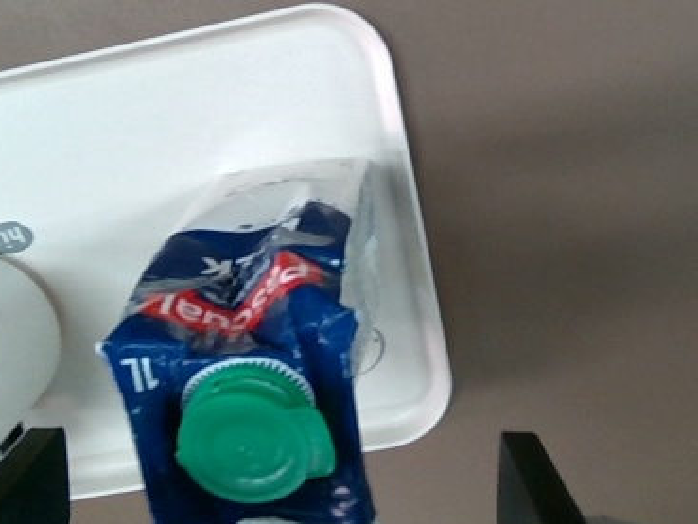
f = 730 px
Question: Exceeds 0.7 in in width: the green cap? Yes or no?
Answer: yes

